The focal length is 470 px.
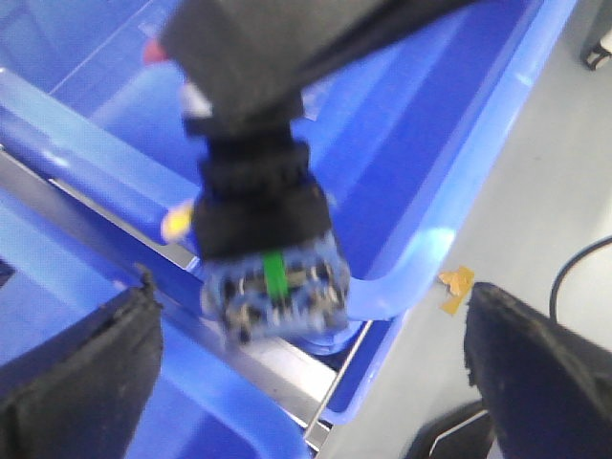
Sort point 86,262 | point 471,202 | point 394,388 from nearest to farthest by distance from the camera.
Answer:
point 86,262 → point 471,202 → point 394,388

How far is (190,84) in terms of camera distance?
9.7 centimetres

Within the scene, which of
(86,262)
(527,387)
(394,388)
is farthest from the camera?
(394,388)

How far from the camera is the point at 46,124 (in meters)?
0.197

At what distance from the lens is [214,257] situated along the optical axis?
110mm

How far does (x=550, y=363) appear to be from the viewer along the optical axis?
75 millimetres

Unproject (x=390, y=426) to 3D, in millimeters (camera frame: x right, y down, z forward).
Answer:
(182, 475, 1027)

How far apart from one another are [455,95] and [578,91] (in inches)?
48.79

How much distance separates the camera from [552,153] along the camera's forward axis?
1.342 metres

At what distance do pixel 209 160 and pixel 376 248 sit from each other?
0.269 metres

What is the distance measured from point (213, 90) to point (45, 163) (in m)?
0.166

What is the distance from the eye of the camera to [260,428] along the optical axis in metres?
0.163

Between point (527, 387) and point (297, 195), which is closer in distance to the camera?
point (527, 387)

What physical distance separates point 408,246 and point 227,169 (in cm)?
10.9

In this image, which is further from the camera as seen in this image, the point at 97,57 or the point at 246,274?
the point at 97,57

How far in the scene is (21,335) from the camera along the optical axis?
316 millimetres

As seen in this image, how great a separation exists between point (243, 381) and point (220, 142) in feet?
0.325

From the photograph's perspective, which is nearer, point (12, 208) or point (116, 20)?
point (12, 208)

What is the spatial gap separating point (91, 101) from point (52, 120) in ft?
0.684

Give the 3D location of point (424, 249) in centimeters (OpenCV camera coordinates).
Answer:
(4.9, 1.7, 19.6)

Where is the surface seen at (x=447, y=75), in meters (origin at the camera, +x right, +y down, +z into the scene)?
(0.130, -0.124, 0.438)

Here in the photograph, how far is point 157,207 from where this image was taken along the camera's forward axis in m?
0.187

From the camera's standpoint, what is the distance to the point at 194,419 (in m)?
0.306
